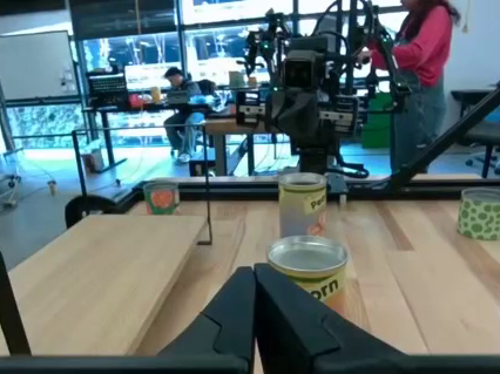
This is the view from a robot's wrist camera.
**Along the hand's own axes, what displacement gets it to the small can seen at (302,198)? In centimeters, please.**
10.4 to the right; 9.9 down; 39.0 forward

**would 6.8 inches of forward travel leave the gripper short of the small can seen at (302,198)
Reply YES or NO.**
YES

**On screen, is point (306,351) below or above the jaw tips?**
below

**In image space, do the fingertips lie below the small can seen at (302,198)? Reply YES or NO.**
YES

